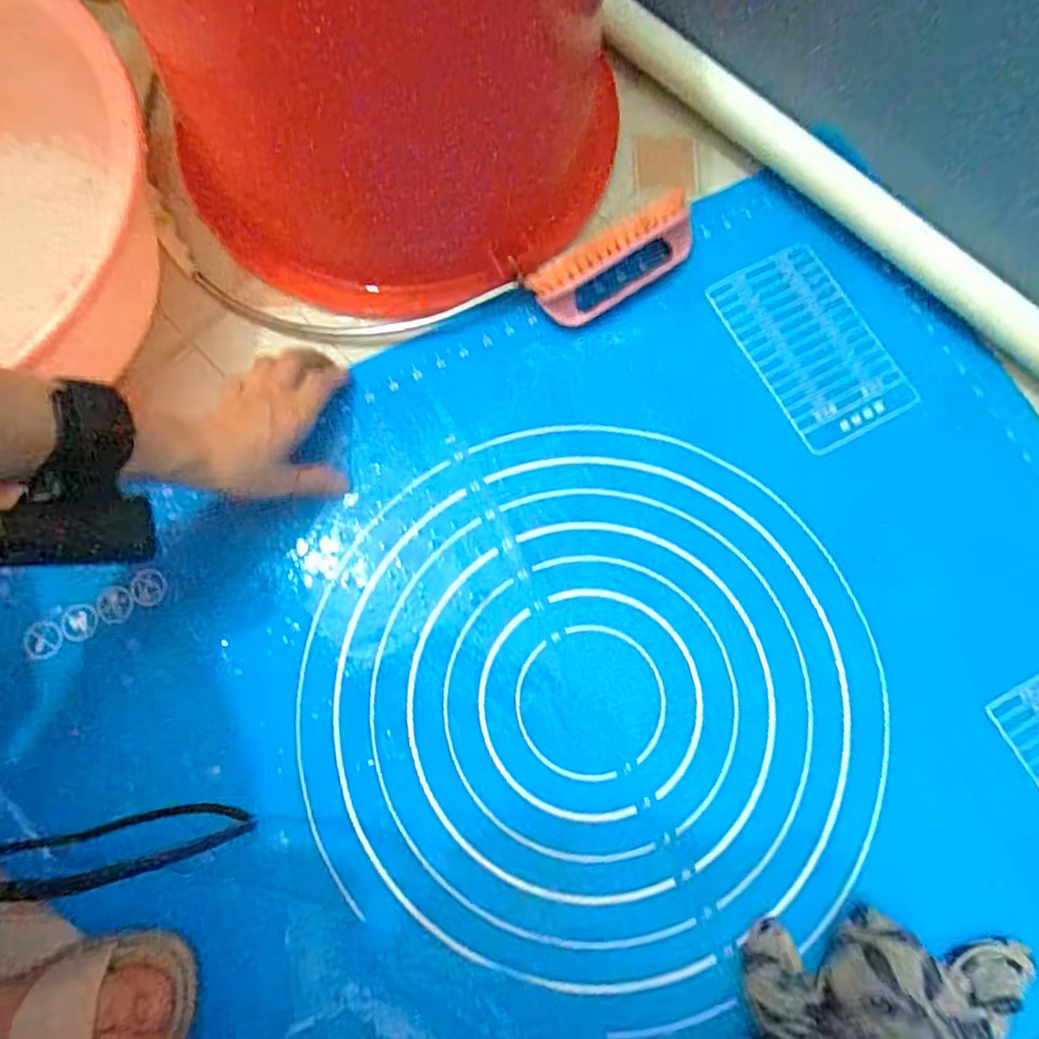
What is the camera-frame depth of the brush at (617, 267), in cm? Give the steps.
Opposite edges: (537, 304), (689, 215)
Real span across the line of sight ≈ 13.5 cm
Span in pixels = √((689 − 537)² + (304 − 215)²) = 176 px
Focal length ≈ 670 px
Distance = focal length × real span / span in pixels = 670 × 13.5 / 176 = 51.4 cm
